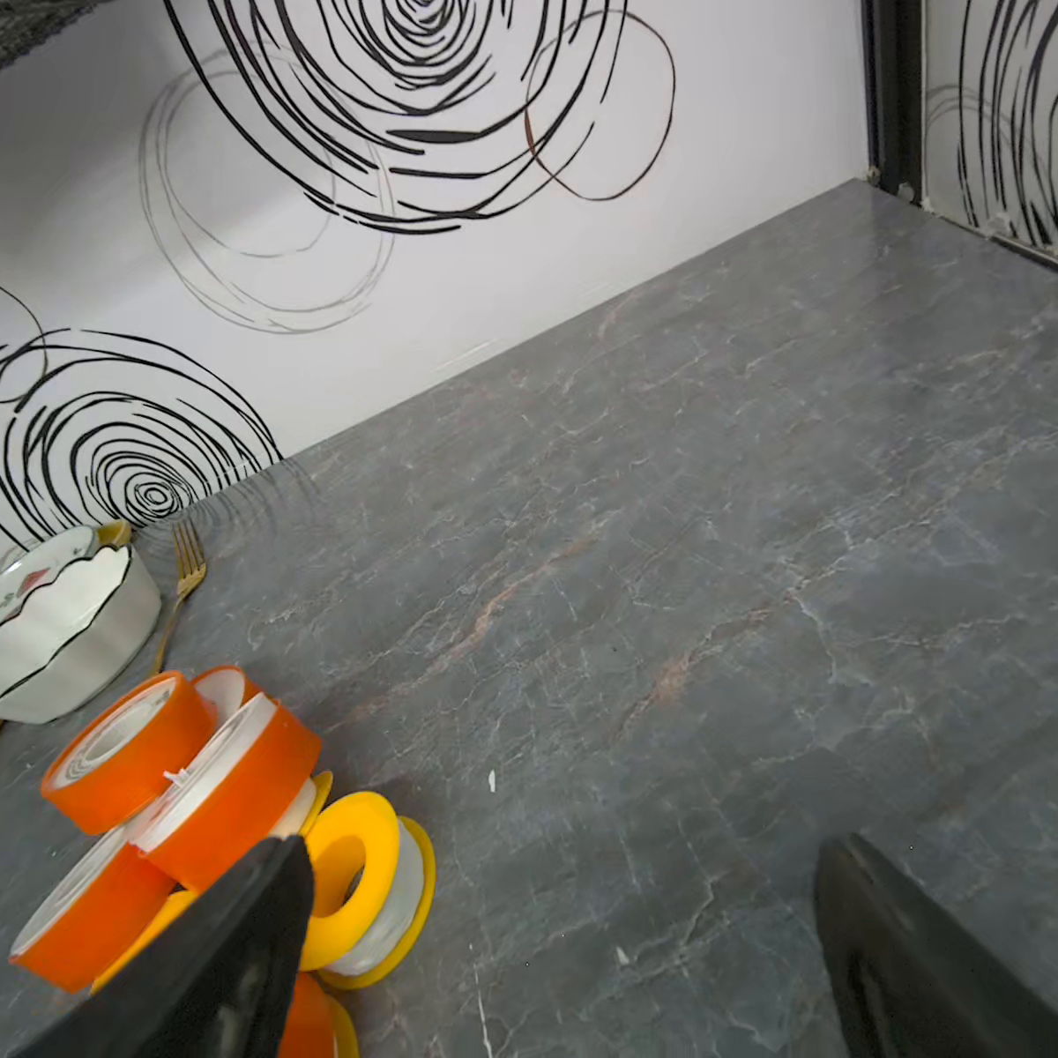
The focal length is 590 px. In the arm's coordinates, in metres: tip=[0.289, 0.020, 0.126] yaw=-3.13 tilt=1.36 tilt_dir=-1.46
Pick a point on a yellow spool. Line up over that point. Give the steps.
Yellow spool: pixel (366, 881)
Where the gripper would land: (742, 1039)
Gap right in the image ≈ -0.119 m
Gap up in the image ≈ 0.046 m
Image right, in the arm's axes = (cos(yaw), sin(yaw)) = (cos(-3.13), sin(-3.13)) = (-1.000, -0.012)
Image up, in the arm's axes = (-sin(yaw), cos(yaw)) = (0.012, -1.000)
Move = gap right · image right + gap up · image up = -0.119 · (-1.000, -0.012) + 0.046 · (0.012, -1.000) = (0.120, -0.045) m
Target = tip + move = (0.289, 0.020) + (0.120, -0.045) = (0.409, -0.025) m
Length of the move = √(0.120² + (-0.045)²) = 0.128 m
Lined up before the move (within 0.02 m)? 0.128 ≥ 0.02, so no
